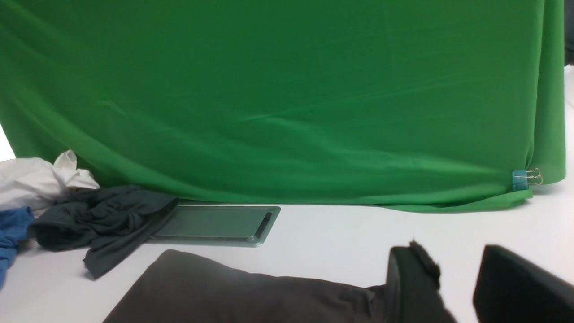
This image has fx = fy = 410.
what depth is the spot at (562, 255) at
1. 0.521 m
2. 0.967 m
1. 0.521 m
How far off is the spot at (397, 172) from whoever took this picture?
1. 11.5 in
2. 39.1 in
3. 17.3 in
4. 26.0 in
4. 26.0 in
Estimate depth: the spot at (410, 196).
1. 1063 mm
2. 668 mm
2. 668 mm
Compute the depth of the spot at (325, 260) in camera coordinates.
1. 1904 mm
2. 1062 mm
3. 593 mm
3. 593 mm
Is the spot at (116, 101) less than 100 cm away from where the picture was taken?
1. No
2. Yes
2. Yes
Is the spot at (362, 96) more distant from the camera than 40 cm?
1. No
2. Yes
2. Yes
